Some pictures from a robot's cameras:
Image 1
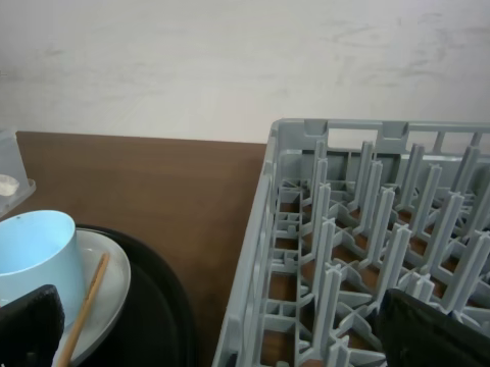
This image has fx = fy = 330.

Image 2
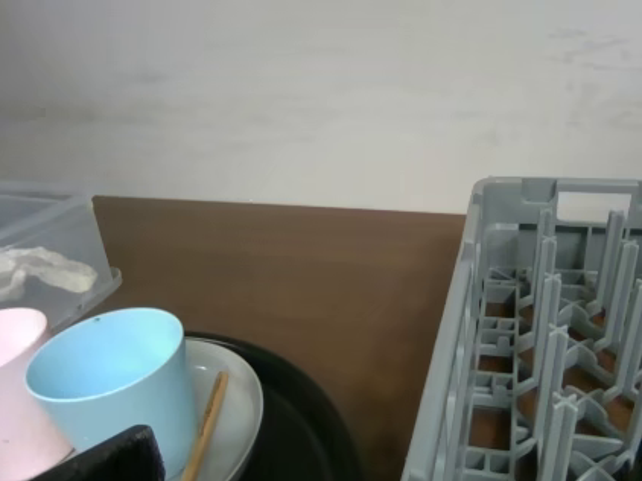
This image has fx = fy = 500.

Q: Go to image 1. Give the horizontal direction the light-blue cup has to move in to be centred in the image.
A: Right.
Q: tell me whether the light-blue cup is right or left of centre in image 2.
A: Left.
